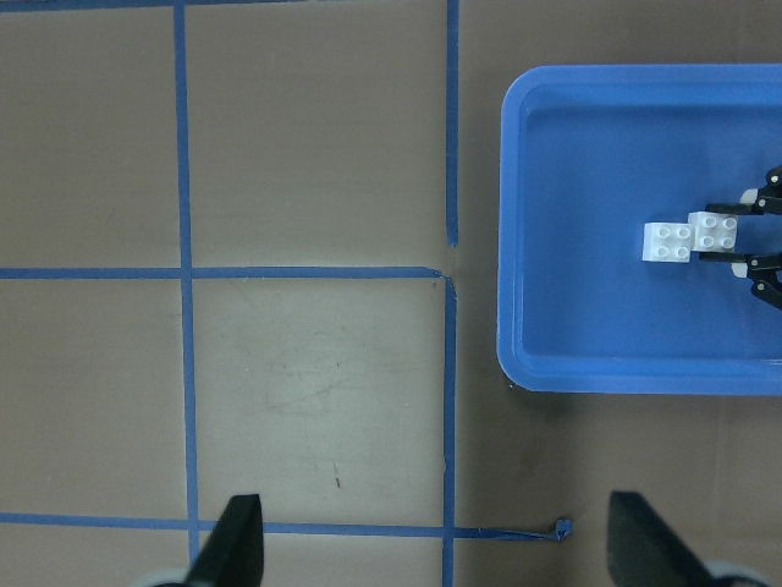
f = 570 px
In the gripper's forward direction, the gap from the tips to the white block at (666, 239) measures 12.7 inches.
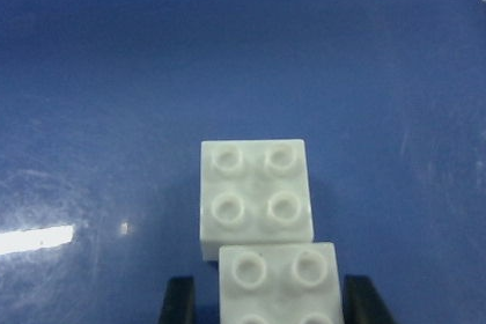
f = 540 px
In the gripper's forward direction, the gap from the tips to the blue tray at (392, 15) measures 2.7 inches.
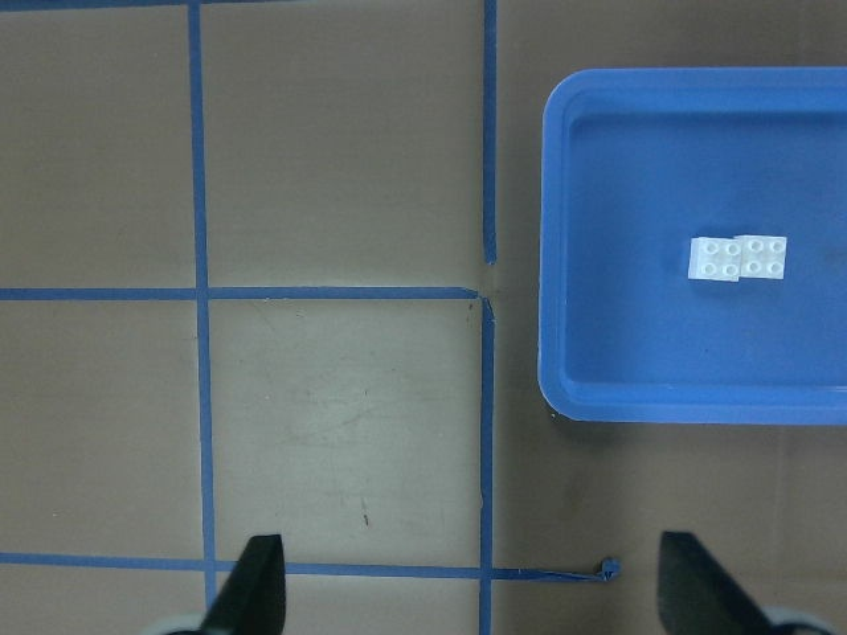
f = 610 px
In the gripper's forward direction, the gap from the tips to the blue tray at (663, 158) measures 13.7 inches.
